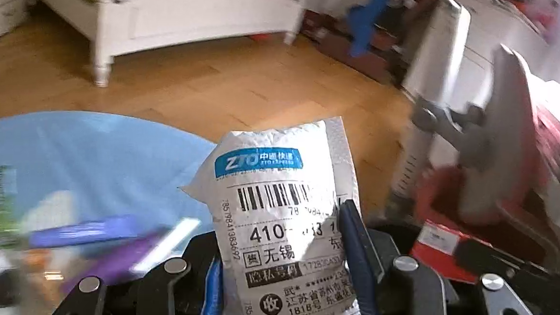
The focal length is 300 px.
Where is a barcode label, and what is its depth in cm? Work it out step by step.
Pixel: (269, 194)
Endpoints: (238, 199), (309, 191)
Span in the image = sqrt((309 - 238)**2 + (199 - 191)**2) = 71 px
Real span ~ 2.5 cm
Distance from the camera = focal length * real span / span in the image = 300 * 2.5 / 71 = 10.6 cm
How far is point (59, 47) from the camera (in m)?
1.446
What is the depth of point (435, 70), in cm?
65.1
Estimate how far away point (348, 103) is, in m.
2.019
